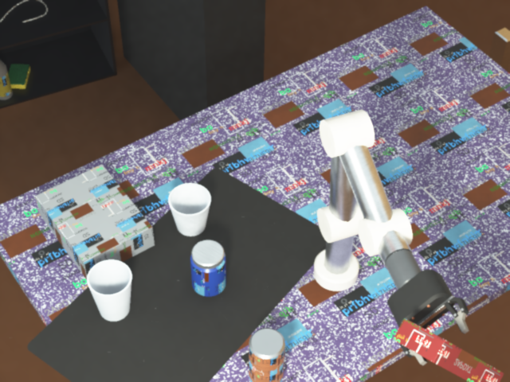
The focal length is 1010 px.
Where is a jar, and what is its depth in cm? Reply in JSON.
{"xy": [208, 268], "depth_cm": 197.6}
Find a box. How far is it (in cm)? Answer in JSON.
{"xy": [95, 220], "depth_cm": 209.6}
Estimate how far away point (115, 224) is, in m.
2.09
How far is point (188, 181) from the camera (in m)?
2.25
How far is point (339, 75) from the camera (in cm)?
248.4
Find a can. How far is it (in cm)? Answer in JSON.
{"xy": [266, 356], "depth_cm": 182.3}
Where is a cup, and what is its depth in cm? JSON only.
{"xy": [111, 283], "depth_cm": 201.8}
